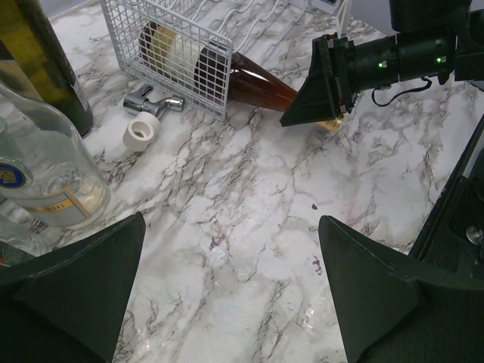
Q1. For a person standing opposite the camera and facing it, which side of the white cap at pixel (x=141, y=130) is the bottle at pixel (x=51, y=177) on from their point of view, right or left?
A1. Right.

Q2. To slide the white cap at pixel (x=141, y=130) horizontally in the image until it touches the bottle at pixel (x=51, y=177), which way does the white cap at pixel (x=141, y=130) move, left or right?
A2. Left.

